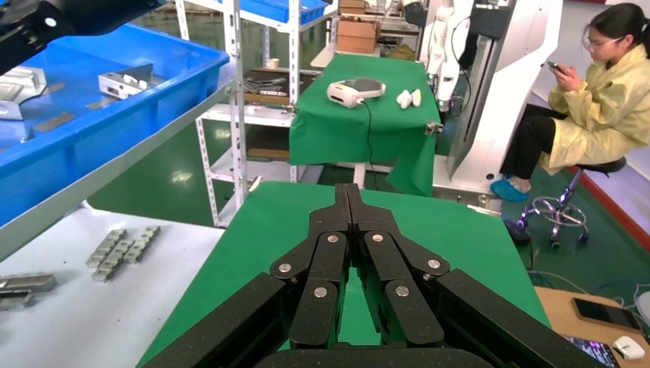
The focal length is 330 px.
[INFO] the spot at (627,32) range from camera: 1.42 m
